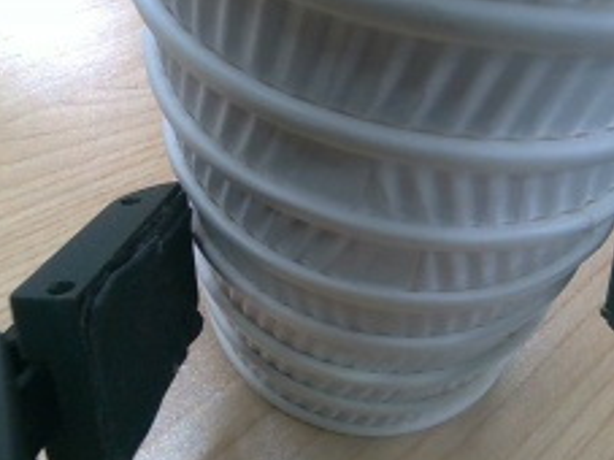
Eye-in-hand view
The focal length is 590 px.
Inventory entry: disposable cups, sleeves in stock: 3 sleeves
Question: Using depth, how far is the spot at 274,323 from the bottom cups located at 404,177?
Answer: I get 4.2cm.

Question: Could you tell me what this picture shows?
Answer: It shows a close-up of a nested stack of whitish ribbed cups on a wood-grain surface, with black gripper parts at the sides.

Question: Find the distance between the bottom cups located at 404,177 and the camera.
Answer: Estimated at 5.6cm.

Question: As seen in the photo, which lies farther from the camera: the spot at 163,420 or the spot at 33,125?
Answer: Farther: the spot at 33,125

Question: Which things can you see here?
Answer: I can see pale ribbed cups, a wooden-looking tabletop and black gripper fingers.

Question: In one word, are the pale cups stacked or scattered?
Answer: Stacked

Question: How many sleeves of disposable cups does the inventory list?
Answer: 3 sleeves

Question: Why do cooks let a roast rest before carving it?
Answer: Resting helps the meat hold on to its juices when it is sliced.

